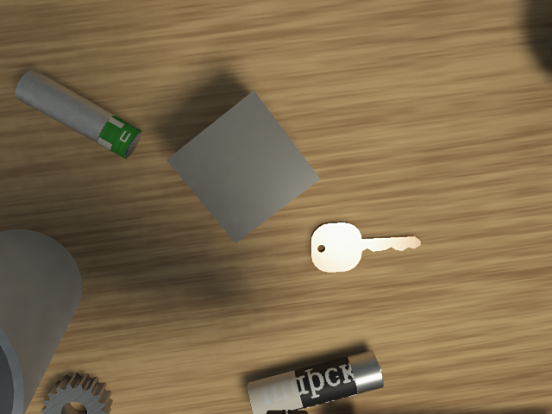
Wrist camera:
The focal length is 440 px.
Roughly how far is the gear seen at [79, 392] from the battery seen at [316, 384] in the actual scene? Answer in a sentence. As the crow flies, the gear seen at [79, 392] to the battery seen at [316, 384] is 11.4cm.
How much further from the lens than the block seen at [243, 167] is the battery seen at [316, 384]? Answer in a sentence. The depth gap between the block seen at [243, 167] and the farther battery seen at [316, 384] is 4.9cm.
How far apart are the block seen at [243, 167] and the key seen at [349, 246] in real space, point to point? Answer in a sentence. The straight-line distance between the block seen at [243, 167] and the key seen at [349, 246] is 7.6cm.
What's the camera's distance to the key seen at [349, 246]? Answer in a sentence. The distance from the camera to the key seen at [349, 246] is 21.4cm.
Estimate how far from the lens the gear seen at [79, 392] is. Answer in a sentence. In this image, the depth of the gear seen at [79, 392] is roughly 21.4cm.
